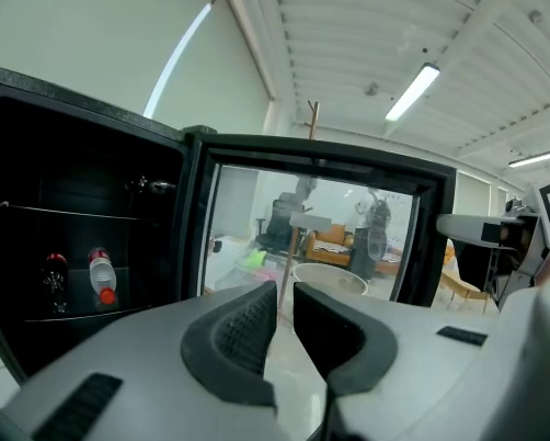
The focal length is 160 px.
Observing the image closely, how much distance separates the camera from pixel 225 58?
101.4cm

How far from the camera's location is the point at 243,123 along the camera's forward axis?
172.0cm

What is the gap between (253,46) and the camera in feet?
3.936

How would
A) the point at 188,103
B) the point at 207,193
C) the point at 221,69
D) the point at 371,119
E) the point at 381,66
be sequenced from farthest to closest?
1. the point at 371,119
2. the point at 381,66
3. the point at 221,69
4. the point at 188,103
5. the point at 207,193

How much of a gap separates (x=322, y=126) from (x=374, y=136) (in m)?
1.171

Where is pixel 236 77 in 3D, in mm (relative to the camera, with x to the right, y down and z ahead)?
(-406, -1398, 1267)

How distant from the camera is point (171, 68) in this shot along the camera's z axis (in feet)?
2.170

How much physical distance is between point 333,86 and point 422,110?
1.564 m

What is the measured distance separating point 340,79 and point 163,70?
2329 millimetres

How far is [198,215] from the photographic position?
0.267m

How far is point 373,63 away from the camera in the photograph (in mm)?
1302

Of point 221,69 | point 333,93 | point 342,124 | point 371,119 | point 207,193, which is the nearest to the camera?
point 207,193

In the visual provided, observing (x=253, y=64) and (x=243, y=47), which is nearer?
(x=243, y=47)

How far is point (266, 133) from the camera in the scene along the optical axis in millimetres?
2311

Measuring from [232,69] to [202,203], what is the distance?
1.677 meters

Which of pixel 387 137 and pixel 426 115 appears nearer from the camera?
pixel 426 115

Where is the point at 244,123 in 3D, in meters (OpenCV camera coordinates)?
(-0.367, -1.133, 1.734)

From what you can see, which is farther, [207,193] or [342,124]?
[342,124]

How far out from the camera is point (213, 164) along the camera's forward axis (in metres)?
0.259

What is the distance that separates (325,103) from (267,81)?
50.77 inches

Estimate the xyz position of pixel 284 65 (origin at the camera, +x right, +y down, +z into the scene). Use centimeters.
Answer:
(10.4, -207.8, 166.5)

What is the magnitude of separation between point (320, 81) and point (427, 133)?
2453 mm

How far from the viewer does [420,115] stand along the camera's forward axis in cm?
191.0
